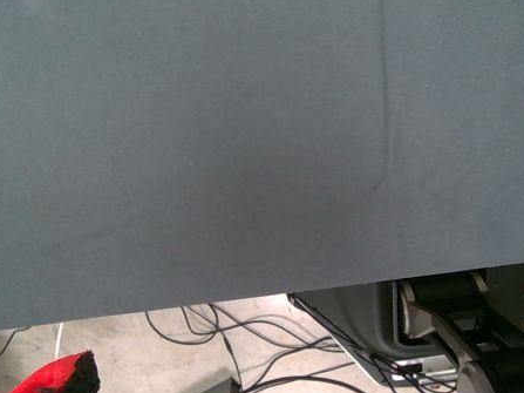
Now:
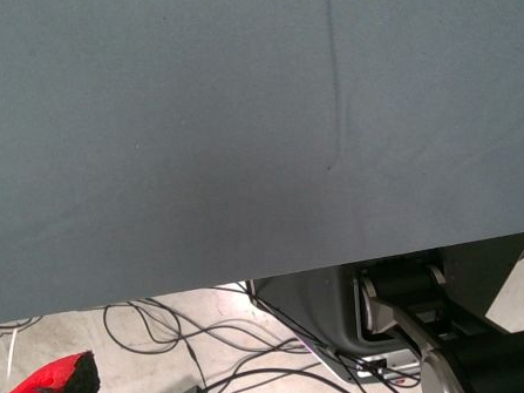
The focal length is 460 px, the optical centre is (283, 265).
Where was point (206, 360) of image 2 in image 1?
[242, 353]
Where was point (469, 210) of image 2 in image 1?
[516, 233]
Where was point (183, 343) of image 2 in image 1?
[220, 335]
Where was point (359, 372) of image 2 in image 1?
[393, 375]
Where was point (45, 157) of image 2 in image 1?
[105, 172]
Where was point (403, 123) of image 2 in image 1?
[452, 146]
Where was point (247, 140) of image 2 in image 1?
[296, 159]
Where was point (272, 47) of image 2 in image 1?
[324, 71]
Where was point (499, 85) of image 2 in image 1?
out of view
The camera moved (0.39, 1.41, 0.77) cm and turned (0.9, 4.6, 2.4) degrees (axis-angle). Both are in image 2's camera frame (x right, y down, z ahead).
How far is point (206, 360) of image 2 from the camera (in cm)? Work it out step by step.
Match in image 1: (242, 353)
Lens distortion: small
Corrected for the turn = (242, 353) rotated by (-0.9, -4.6, -2.4) degrees = (208, 364)
Parallax in y = 364 - 360 = 4 px, too small to triangulate
Depth by eye ≈ 156.2 cm
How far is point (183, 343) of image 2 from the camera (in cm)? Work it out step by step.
Match in image 1: (220, 335)
Lens distortion: small
Corrected for the turn = (220, 335) rotated by (-0.9, -4.6, -2.4) degrees = (185, 347)
Parallax in y = 347 - 343 = 4 px, too small to triangulate
Depth by eye ≈ 153.1 cm
